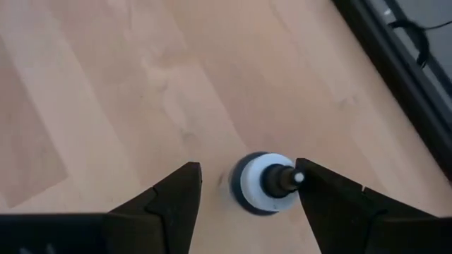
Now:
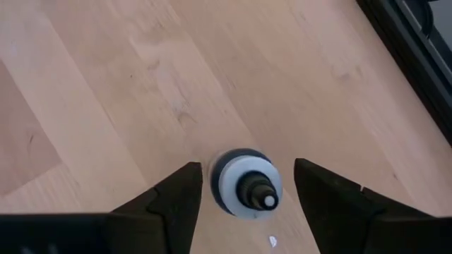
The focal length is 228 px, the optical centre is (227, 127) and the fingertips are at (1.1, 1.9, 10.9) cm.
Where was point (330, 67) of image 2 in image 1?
[328, 93]
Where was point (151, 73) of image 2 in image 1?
[159, 95]
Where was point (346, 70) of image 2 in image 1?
[343, 98]
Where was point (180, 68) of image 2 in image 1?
[187, 91]
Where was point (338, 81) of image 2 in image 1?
[335, 106]
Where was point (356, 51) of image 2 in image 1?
[353, 79]
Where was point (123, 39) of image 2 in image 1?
[135, 62]
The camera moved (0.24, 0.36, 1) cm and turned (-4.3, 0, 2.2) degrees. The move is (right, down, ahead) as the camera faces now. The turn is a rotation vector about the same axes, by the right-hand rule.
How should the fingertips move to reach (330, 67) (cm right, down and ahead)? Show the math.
Match in image 1: (328, 93)
Lens distortion: small
Corrected for the turn = (328, 93) rotated by (4.3, 0, -2.2) degrees = (328, 71)
Shift in y = 71 − 67 = 4 px, too small to triangulate
Depth ≈ 22.7 cm
Right of the camera = (x − centre x) × depth / focal length = (330 − 227) × 22.7 / 228 = 10.3 cm
Down from the camera = (y − centre y) × depth / focal length = (67 − 127) × 22.7 / 228 = -6.0 cm
From the fingertips = (right, down, depth) − fingertips = (10.3, -6.0, 22.7) − (1.1, 1.9, 10.9) = (9.2, -7.9, 11.8) cm
Between the fingers? no
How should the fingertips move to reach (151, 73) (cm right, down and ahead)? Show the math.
Match in image 1: (159, 95)
Lens distortion: small
Corrected for the turn = (159, 95) rotated by (4.3, 0, -2.2) degrees = (157, 80)
Shift in y = 80 − 73 = 7 px, too small to triangulate
Depth ≈ 20.8 cm
Right of the camera = (x − centre x) × depth / focal length = (151 − 227) × 20.8 / 228 = -6.9 cm
Down from the camera = (y − centre y) × depth / focal length = (73 − 127) × 20.8 / 228 = -4.9 cm
From the fingertips = (right, down, depth) − fingertips = (-6.9, -4.9, 20.8) − (1.1, 1.9, 10.9) = (-8.0, -6.8, 9.9) cm
Between the fingers? no
